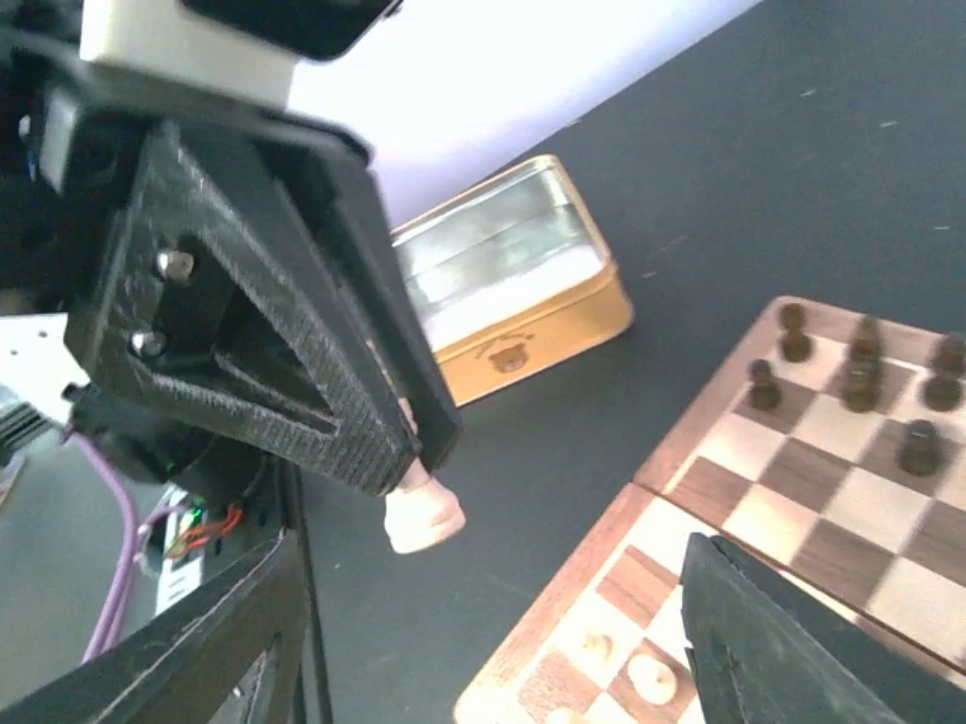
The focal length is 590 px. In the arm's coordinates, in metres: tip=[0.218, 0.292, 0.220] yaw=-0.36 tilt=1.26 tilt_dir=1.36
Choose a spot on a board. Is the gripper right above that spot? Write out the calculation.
Board: pixel (800, 481)
Where the gripper would land: below the picture
Error right in the picture ~ 0.073 m
Error up in the picture ~ 0.108 m
Picture right, in the arm's axes = (cos(yaw), sin(yaw)) = (cos(-0.36), sin(-0.36)) = (0.936, -0.352)
Picture up, in the arm's axes = (-sin(yaw), cos(yaw)) = (0.352, 0.936)
Move = error right * picture right + error up * picture up = 0.073 * (0.936, -0.352) + 0.108 * (0.352, 0.936) = (0.106, 0.075) m
Target = tip + move = (0.218, 0.292) + (0.106, 0.075) = (0.324, 0.367) m
Distance to move = sqrt(0.106**2 + 0.075**2) = 0.130 m
Lined up (within 0.02 m)? 0.130 >= 0.02, so no
